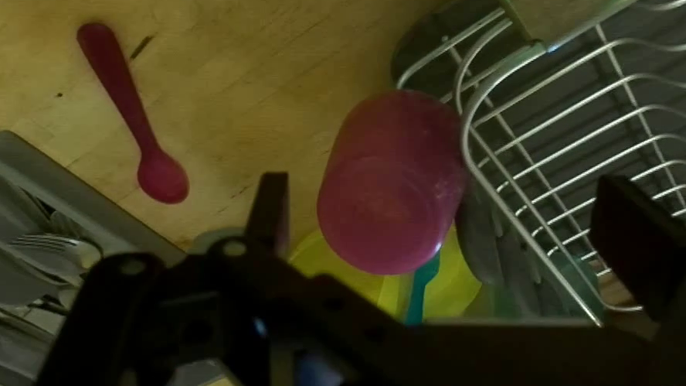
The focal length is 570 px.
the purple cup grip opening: 6 cm
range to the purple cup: 24 cm
